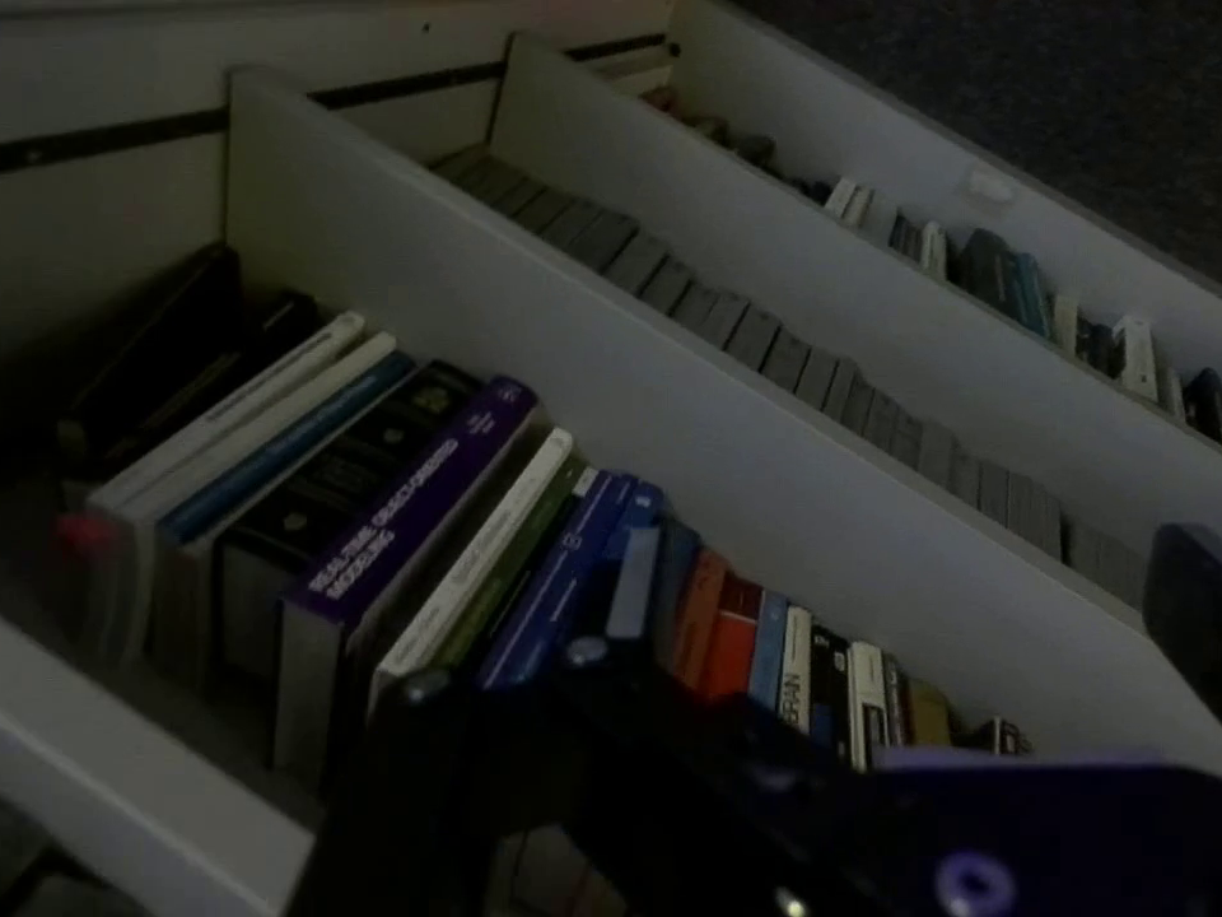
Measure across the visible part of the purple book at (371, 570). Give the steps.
Actual span ≈ 23.4 cm
Opposite edges: (273, 744), (462, 410)
Apparent span = √((462 - 273)² + (744 - 410)²) = 384 px
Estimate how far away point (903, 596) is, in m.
0.60
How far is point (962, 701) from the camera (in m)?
0.62
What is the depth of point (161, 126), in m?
0.56
